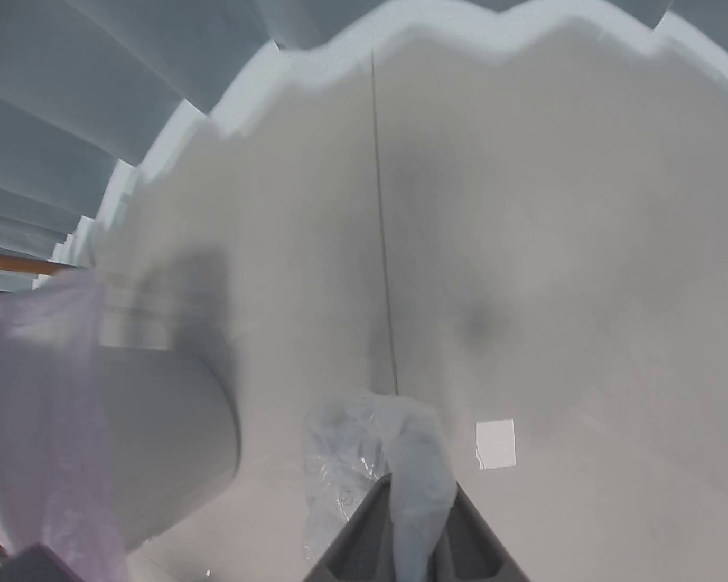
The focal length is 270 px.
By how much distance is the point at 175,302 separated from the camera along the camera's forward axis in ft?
1.07

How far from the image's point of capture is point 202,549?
0.863 ft

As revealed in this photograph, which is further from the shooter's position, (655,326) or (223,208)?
(223,208)

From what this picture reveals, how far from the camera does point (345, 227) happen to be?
0.800ft

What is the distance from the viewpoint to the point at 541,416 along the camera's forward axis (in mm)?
159

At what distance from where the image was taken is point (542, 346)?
16.8cm

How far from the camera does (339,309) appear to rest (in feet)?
0.78

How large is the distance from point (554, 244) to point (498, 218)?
0.157 ft

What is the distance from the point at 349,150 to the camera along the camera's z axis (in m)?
0.26

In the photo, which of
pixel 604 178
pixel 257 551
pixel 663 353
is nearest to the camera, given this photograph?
pixel 663 353

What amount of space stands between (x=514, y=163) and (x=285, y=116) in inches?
9.87

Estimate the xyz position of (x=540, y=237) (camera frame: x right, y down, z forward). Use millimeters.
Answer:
(131, -45, 181)

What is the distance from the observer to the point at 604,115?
0.18 metres

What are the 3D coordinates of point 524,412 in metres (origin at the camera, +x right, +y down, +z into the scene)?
(0.117, 0.088, 0.165)

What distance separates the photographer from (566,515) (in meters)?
0.13

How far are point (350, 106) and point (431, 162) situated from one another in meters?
0.12

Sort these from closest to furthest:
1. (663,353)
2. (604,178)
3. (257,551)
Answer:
1. (663,353)
2. (604,178)
3. (257,551)

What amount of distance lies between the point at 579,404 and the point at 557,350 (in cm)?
4.6

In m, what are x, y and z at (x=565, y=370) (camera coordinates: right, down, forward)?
(0.144, 0.054, 0.158)

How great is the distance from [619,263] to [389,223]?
0.621 feet

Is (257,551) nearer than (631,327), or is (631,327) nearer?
(631,327)

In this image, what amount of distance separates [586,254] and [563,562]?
257 millimetres

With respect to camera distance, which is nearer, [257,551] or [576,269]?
[576,269]
